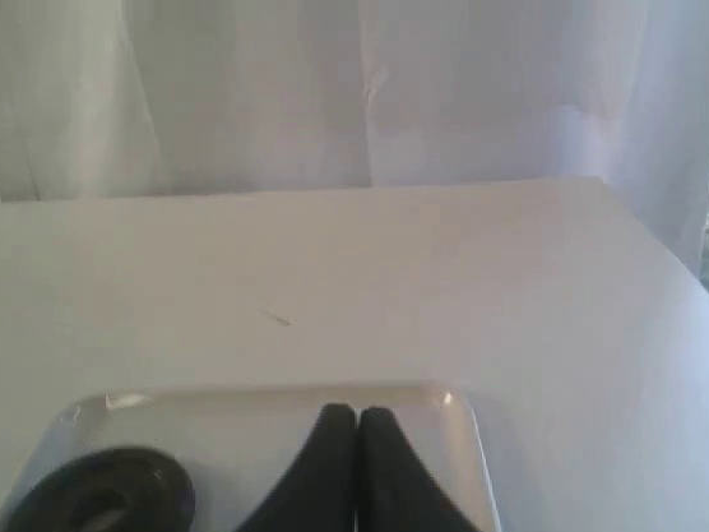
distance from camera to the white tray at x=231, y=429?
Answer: 39.1 centimetres
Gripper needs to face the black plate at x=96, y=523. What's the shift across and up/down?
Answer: left: 13.1 centimetres, down: 16.0 centimetres
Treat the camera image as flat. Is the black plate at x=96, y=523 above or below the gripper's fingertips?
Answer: below
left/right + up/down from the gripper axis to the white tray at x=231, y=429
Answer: left: 7.5 centimetres, down: 15.3 centimetres
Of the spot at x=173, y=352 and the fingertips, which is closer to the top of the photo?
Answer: the spot at x=173, y=352
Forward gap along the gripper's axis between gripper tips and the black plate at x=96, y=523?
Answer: 16.1 centimetres
